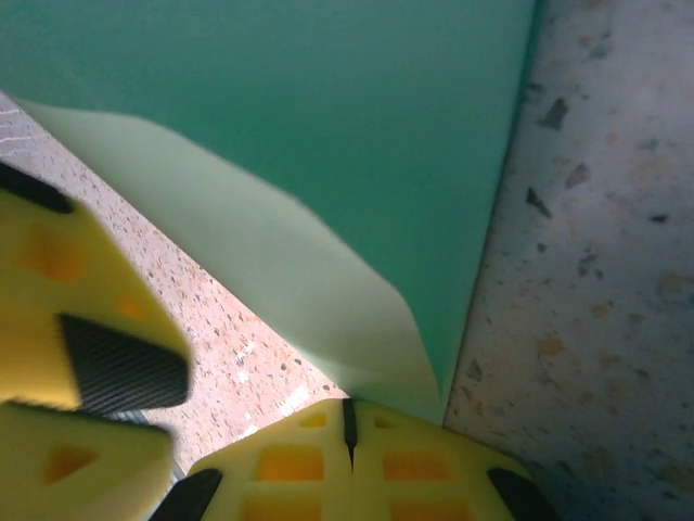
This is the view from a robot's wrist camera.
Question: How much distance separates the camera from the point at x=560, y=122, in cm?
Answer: about 4.6 cm

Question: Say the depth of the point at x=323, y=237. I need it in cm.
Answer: about 7.3 cm

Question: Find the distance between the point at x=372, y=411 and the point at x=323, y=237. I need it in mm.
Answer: about 36 mm

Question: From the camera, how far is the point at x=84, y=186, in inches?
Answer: about 7.2 in

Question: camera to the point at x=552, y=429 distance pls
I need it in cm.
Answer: about 6.0 cm

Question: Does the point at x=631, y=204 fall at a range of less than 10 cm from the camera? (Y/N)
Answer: Y

